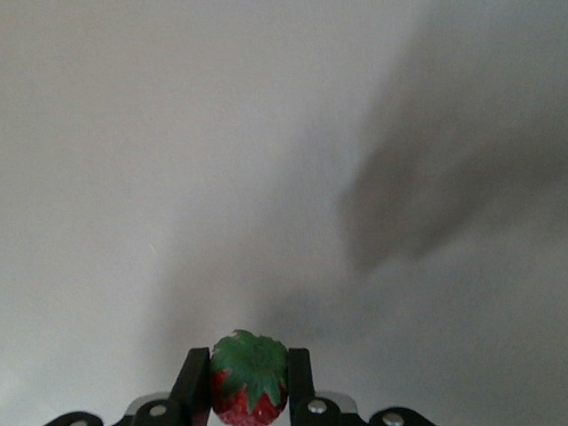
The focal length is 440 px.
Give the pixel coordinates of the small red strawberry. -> (248,383)
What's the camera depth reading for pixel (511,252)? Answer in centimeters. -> 16.8 cm
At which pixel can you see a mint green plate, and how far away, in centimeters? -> no mint green plate in this image
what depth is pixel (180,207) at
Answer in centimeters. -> 22.8 cm
